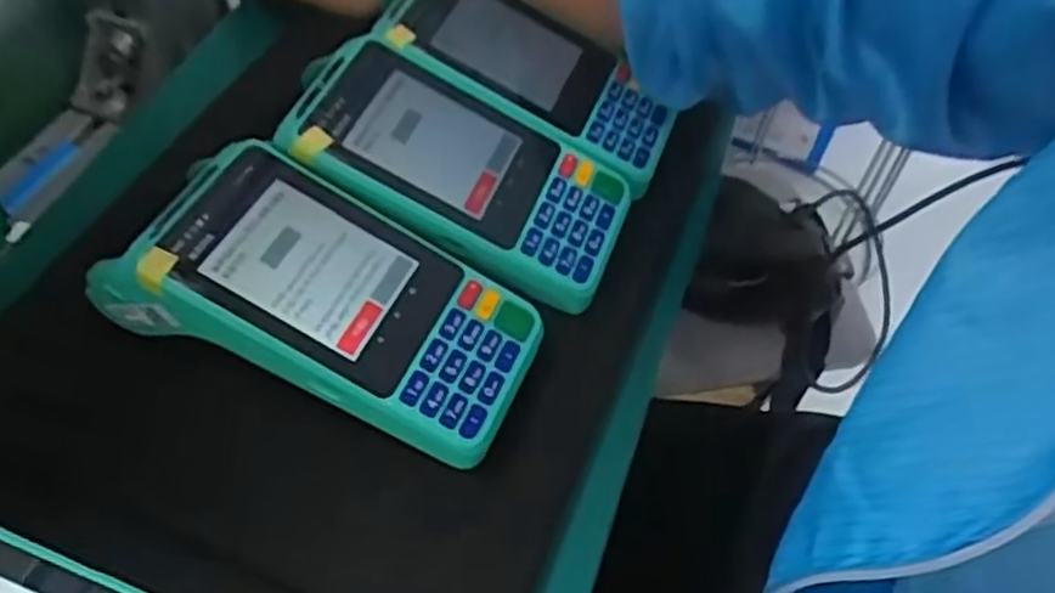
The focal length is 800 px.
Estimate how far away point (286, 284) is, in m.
0.29
